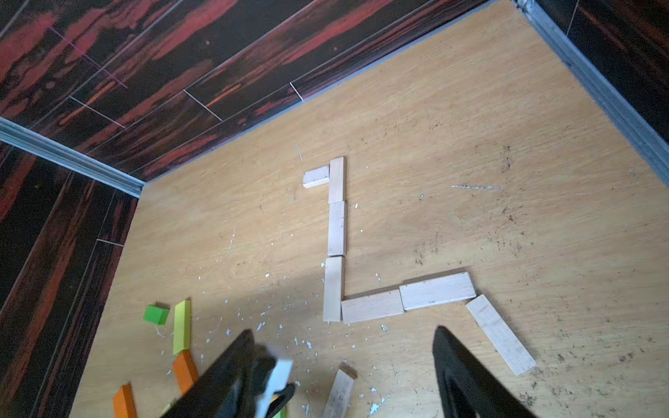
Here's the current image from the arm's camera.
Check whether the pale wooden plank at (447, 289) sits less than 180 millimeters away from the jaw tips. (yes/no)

no

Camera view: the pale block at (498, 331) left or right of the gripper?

right

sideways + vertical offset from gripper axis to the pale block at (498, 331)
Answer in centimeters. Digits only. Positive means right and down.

17.8, 14.6

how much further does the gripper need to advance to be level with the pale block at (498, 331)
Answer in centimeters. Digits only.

11.5

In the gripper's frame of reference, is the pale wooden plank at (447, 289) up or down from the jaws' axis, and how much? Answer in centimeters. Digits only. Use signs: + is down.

13.1

